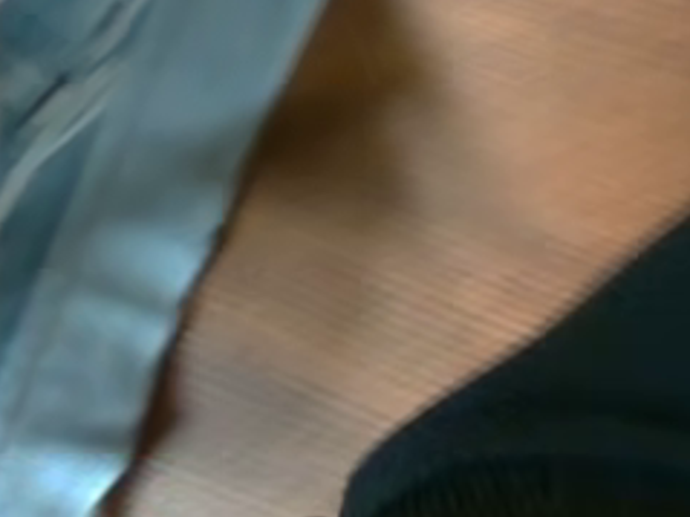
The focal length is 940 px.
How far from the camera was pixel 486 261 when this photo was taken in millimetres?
214

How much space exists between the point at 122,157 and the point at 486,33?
8.8 cm

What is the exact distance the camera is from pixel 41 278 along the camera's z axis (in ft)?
0.677

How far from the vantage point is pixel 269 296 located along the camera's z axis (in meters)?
0.224

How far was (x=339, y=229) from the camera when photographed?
221mm

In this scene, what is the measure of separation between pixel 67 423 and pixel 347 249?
0.242 feet

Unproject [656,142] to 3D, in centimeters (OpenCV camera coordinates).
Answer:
(7.0, -2.6, 20.7)

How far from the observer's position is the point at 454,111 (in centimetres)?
21.6

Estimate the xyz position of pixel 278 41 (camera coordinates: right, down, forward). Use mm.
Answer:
(-15, -51, 219)

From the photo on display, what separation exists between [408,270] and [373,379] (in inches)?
1.05

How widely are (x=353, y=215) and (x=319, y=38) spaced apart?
0.142 feet

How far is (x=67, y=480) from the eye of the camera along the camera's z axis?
209mm

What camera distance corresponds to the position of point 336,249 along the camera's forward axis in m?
0.221

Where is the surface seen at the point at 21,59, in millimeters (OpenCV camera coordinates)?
(-59, -37, 172)

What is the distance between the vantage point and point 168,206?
8.49 inches

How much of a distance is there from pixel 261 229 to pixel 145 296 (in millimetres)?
31

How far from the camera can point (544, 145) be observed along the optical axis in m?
0.212

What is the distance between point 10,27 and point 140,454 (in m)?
0.108

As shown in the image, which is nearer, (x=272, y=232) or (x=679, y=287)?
(x=679, y=287)
